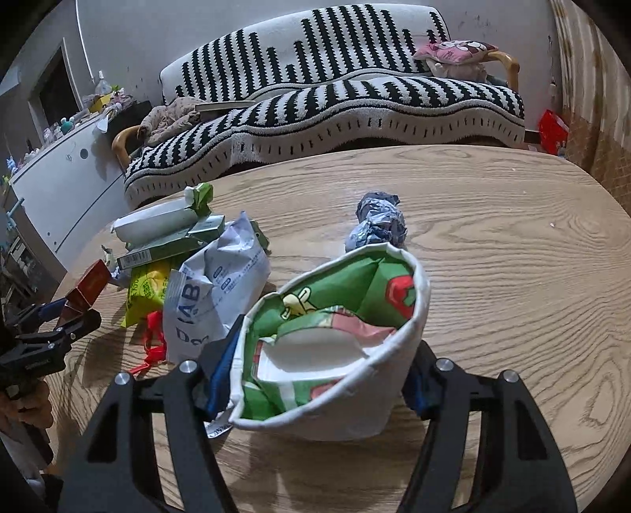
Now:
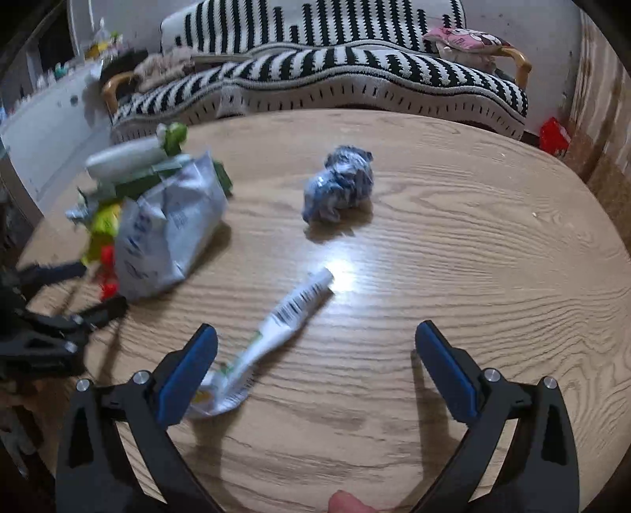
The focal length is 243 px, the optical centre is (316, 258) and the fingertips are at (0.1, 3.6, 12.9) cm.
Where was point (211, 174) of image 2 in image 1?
[251, 237]
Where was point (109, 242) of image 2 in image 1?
[154, 309]
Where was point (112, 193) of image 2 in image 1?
[147, 257]
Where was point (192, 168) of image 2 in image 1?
[230, 231]
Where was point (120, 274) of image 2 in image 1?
[169, 340]
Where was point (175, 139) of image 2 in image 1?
[202, 199]
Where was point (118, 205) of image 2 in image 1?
[155, 269]
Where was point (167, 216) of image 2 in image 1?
[213, 281]
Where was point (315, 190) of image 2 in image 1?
[355, 243]
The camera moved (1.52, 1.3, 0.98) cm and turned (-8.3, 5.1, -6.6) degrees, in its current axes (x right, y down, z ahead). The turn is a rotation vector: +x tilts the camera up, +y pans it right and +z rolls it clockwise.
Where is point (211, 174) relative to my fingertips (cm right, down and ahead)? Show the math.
Match in image 1: (251, 237)
Lens distortion: too large to triangulate
Depth ≈ 15.2 cm
Right of the camera ≈ -7.4 cm
Down from the camera ≈ -5.9 cm
Offset = (right, down, depth) - fingertips = (-7.4, -5.9, 15.2) - (0.1, 3.6, 12.9) = (-7.5, -9.5, 2.3) cm
Between the fingers? no
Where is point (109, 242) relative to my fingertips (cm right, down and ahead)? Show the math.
Match in image 1: (154, 309)
Lens distortion: too large to triangulate
Depth ≈ 14.0 cm
Right of the camera ≈ -16.5 cm
Down from the camera ≈ -1.3 cm
Offset = (right, down, depth) - fingertips = (-16.5, -1.3, 14.0) - (0.1, 3.6, 12.9) = (-16.6, -4.9, 1.1) cm
Between the fingers? no
